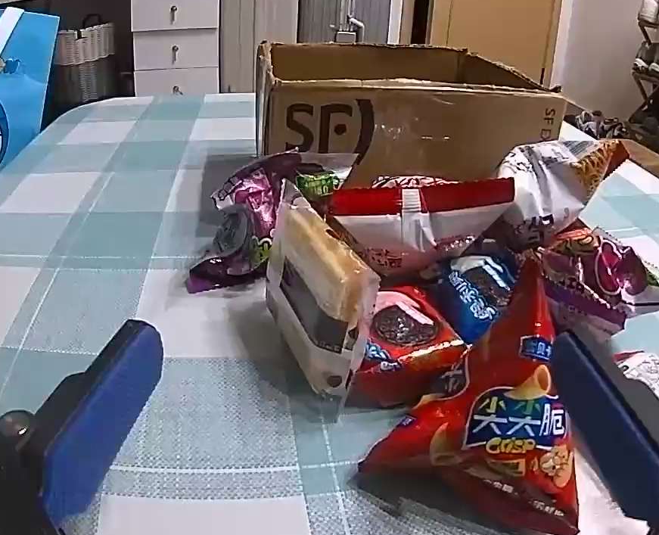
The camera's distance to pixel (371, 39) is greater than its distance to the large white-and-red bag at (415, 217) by 139.3 cm.
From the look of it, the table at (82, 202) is 33.2 cm from the camera.
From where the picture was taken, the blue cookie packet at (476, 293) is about 22.1 cm away.
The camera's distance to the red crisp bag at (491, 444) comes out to 13.6 cm.
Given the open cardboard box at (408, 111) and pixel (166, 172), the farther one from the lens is pixel (166, 172).
